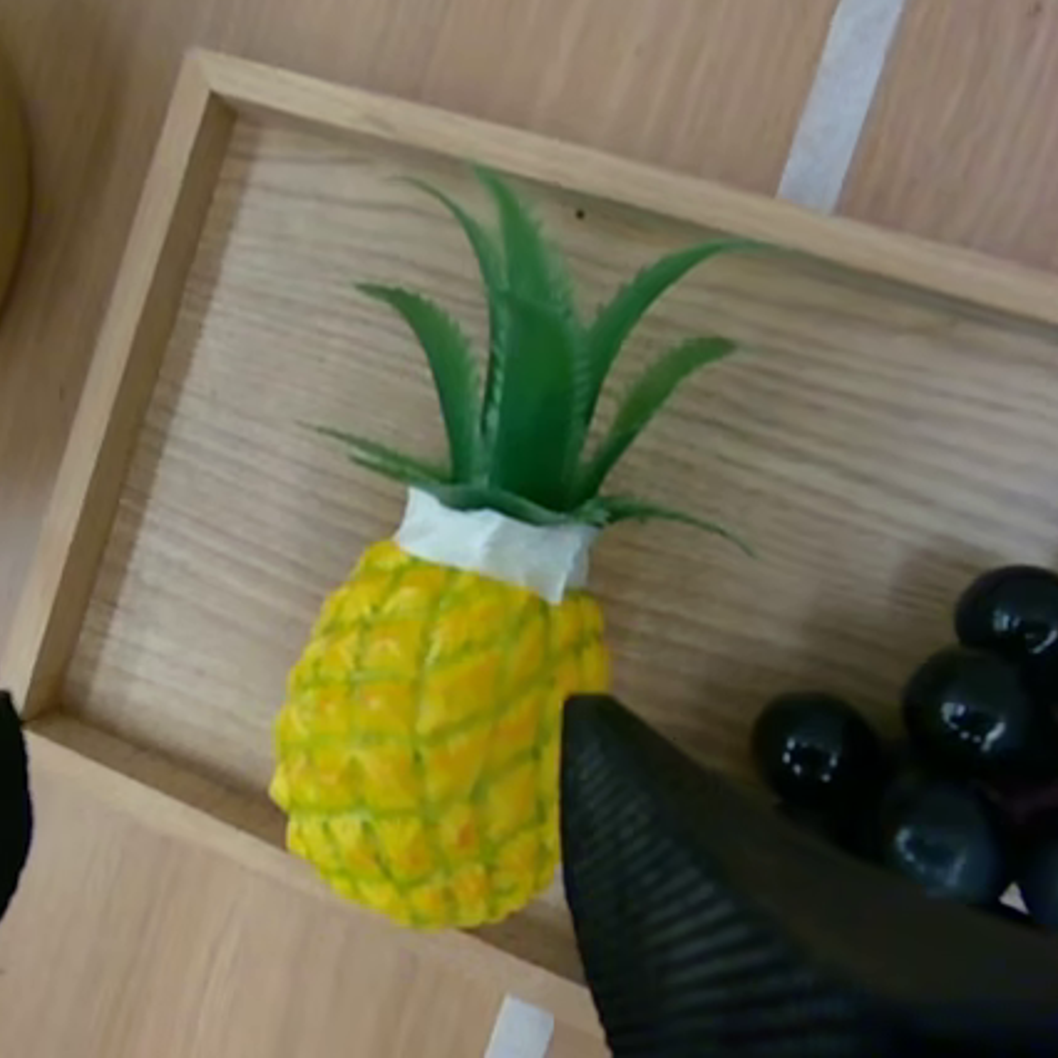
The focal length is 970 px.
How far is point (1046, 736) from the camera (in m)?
0.146
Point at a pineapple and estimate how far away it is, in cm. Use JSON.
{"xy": [440, 661], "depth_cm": 14.9}
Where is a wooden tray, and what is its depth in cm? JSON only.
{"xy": [932, 413], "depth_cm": 18.2}
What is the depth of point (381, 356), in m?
0.210
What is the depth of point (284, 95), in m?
0.199
